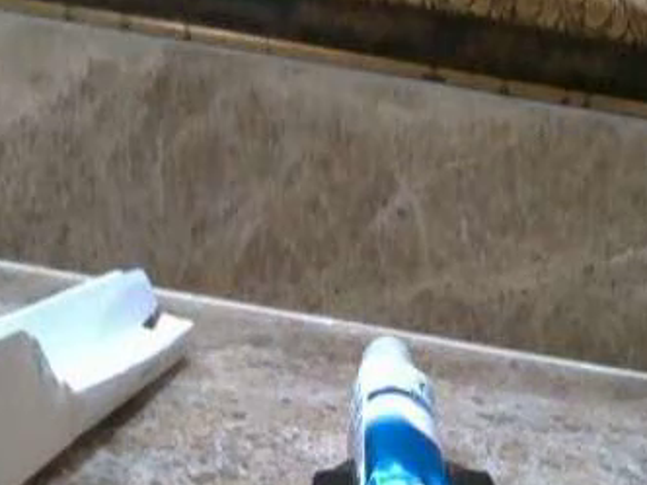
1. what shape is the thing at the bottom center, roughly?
Roughly cylindrical with a rounded top
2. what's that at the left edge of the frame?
It's a white, hard-looking object with a scooped-out, open shape, but I can't tell exactly what it is.
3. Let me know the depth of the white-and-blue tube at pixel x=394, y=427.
20.0 centimeters
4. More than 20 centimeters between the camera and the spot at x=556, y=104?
yes
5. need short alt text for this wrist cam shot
A white and blue item at the gripper and a white object to its left, on a mottled stone-look surface against a brown stone-look backdrop.
